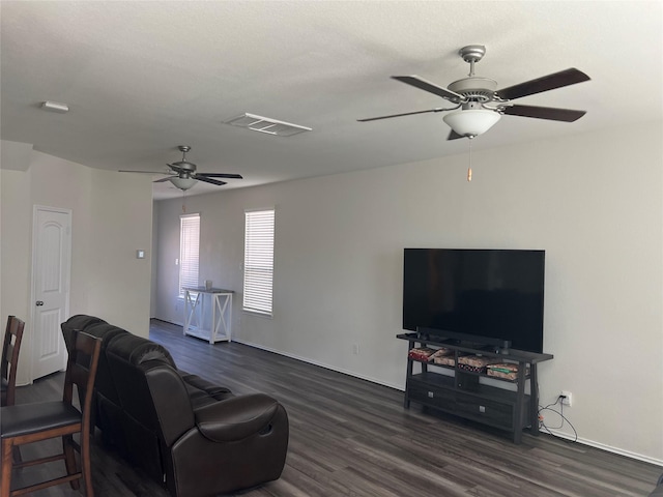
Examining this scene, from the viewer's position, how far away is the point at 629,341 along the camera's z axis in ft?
12.7

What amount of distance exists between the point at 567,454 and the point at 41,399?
4.91 metres

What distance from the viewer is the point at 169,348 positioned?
25.1ft

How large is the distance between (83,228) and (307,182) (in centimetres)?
310

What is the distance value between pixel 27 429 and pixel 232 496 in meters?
1.28

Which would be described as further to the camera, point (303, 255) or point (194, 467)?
point (303, 255)

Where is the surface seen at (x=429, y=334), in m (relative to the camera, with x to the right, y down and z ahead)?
(0.99, 0.88, 4.91)

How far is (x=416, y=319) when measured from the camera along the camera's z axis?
5.02 meters

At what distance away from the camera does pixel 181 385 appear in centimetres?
277

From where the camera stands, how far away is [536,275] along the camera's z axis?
4160 mm

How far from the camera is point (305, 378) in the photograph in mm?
5992

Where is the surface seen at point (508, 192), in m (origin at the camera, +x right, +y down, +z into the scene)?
(1.71, -0.55, 4.66)

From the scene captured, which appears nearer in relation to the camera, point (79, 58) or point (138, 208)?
point (79, 58)

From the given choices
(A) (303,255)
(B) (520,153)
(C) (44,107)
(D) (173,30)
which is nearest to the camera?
(D) (173,30)

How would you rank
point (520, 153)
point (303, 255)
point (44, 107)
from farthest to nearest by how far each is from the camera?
1. point (303, 255)
2. point (520, 153)
3. point (44, 107)

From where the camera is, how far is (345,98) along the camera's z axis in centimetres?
337

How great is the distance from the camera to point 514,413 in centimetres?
409

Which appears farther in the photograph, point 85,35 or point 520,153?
point 520,153

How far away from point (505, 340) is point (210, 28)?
346cm

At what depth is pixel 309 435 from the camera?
13.6 ft

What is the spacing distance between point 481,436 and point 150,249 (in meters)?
5.40

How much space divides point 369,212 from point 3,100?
12.7ft

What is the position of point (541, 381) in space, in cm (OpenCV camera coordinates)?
(190, 121, 437)
